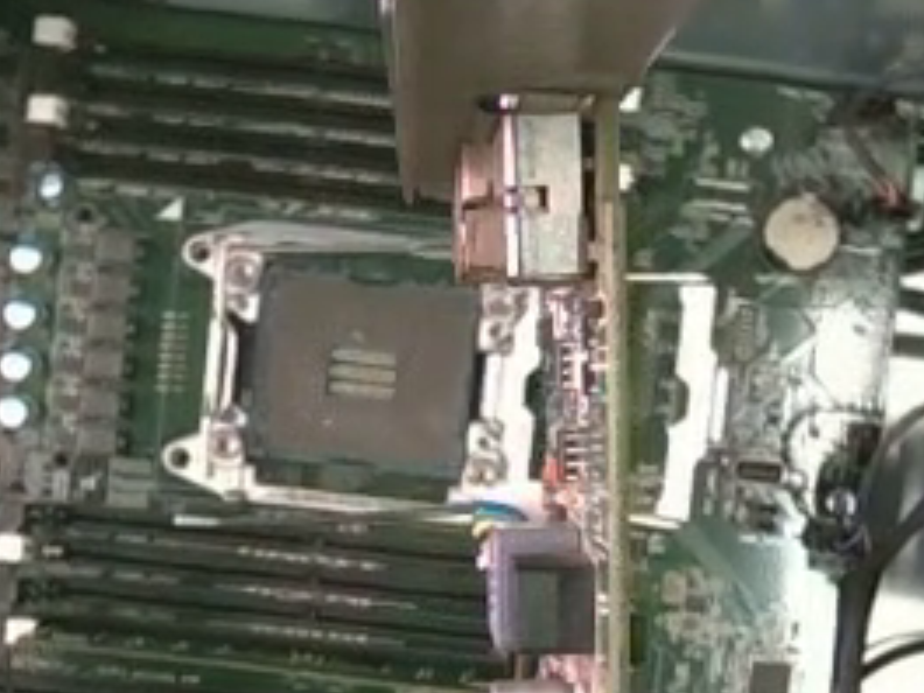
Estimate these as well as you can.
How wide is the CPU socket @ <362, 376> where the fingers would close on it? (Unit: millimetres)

85

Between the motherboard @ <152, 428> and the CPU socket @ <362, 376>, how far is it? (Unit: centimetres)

5.9

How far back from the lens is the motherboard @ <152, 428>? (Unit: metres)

0.373

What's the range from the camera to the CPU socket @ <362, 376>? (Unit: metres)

0.371

